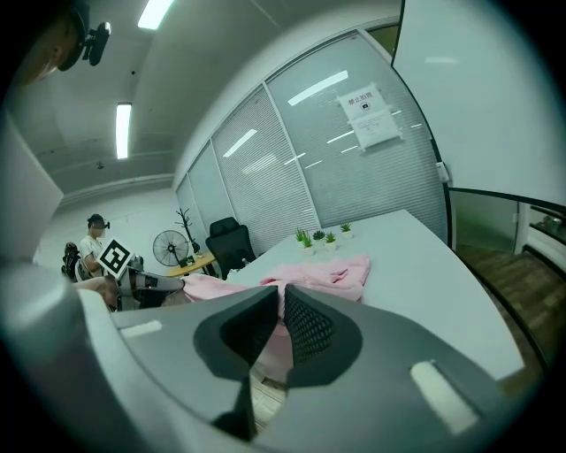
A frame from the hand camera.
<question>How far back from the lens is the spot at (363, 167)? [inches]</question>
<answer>It's about 34.6 inches away.</answer>
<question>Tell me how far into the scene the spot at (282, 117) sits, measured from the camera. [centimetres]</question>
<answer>Looks like 107.2 centimetres.</answer>
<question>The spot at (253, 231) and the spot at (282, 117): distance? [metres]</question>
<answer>Approximately 1.317 metres.</answer>
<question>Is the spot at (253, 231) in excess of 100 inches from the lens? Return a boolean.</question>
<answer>False</answer>
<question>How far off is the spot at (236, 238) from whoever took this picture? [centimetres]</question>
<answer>154.2 centimetres from the camera.</answer>
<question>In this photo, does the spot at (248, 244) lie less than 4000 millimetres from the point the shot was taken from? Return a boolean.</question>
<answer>True</answer>
